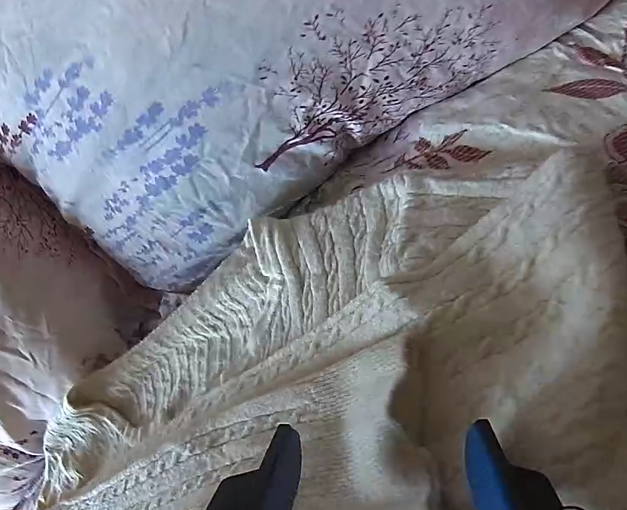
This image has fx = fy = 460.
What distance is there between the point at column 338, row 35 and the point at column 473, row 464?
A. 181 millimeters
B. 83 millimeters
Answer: A
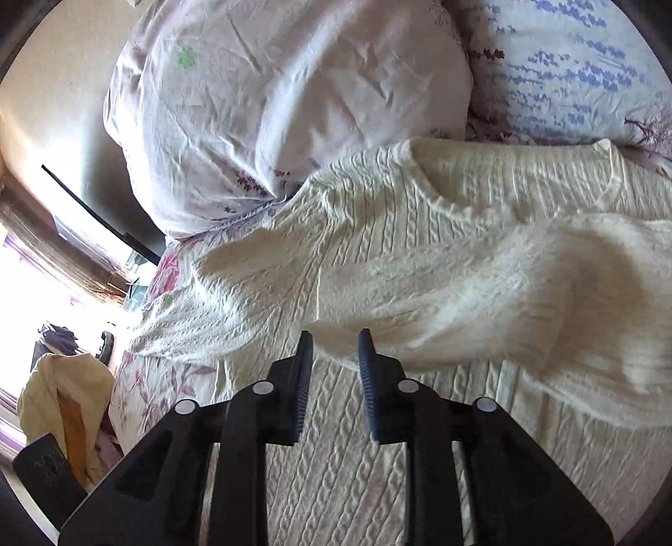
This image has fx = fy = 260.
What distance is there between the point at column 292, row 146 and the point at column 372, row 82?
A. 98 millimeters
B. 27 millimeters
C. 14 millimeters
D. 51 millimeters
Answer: A
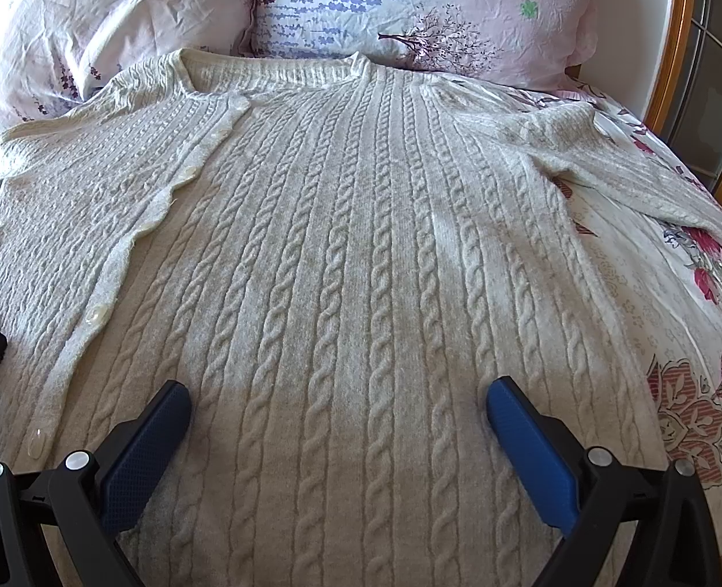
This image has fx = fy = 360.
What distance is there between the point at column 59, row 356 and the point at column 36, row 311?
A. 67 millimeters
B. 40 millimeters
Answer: B
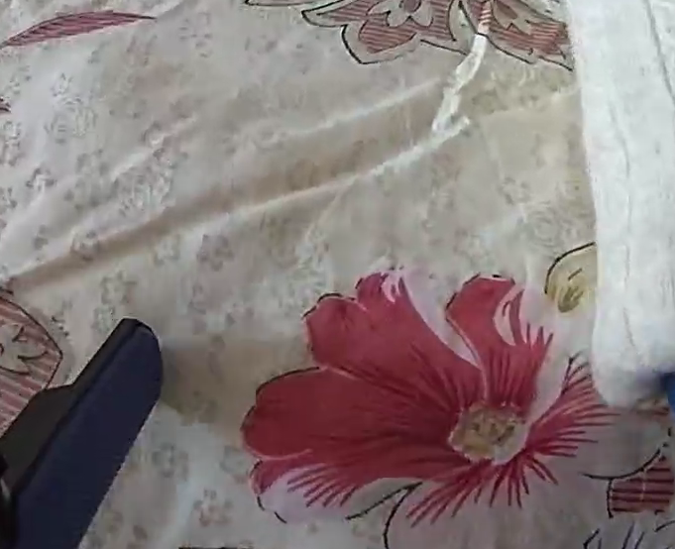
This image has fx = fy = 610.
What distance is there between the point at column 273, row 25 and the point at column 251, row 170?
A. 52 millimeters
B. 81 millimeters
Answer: A
